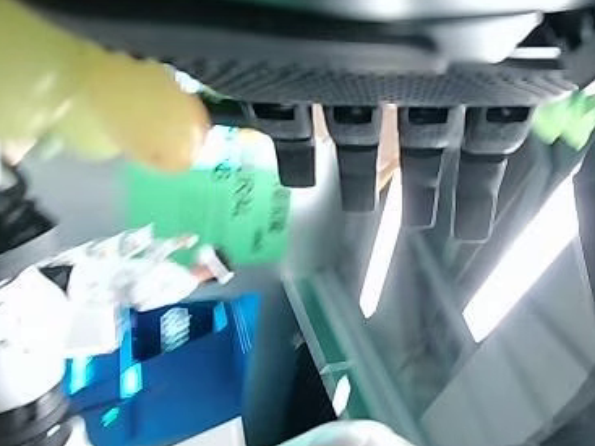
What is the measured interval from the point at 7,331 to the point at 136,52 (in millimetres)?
301

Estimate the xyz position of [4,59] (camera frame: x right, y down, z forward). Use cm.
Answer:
(-5.7, -3.2, 11.2)

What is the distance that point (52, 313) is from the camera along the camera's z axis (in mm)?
339

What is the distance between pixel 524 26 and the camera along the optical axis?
0.059 meters

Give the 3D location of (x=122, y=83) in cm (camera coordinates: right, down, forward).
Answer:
(-3.8, -3.1, 12.1)

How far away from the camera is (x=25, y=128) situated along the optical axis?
4.71 inches

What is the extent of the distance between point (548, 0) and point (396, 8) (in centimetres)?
1.7

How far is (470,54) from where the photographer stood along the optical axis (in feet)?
0.214

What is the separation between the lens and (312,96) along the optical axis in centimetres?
9.4

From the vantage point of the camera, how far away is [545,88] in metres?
0.080

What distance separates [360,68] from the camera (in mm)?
74

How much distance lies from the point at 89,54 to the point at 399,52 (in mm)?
76

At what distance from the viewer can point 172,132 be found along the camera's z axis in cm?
13.1

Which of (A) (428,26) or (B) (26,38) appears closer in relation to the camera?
(A) (428,26)

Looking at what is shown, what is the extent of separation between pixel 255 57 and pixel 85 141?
7.3 centimetres

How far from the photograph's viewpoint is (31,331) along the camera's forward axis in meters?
0.324

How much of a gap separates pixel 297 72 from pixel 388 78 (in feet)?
0.047

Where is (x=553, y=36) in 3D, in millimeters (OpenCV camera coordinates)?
(34, -25, 62)

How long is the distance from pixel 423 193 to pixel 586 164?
105 mm
